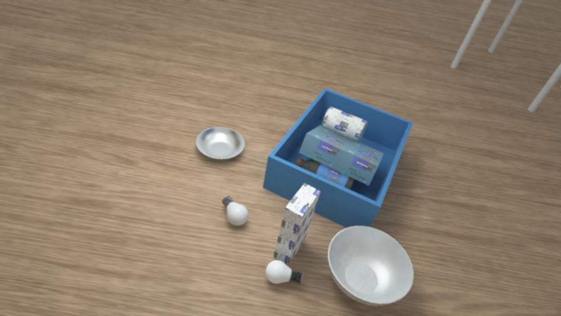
Looking at this photo, what's the depth of the can at x=344, y=123?
1089 millimeters
distance from the bulb at x=282, y=273 to the bowl at x=369, y=266?
229 millimeters
Is the spot at x=363, y=262 at less than 1300 millimeters from the camera? Answer yes or no.
yes
Work out whether the bulb at x=282, y=273 or the box at x=342, y=153 is the more distant one.
the box
At what distance from the camera does the spot at x=297, y=244 appear?
851 millimeters
What's the depth to the bowl at x=369, y=266?
895 millimeters
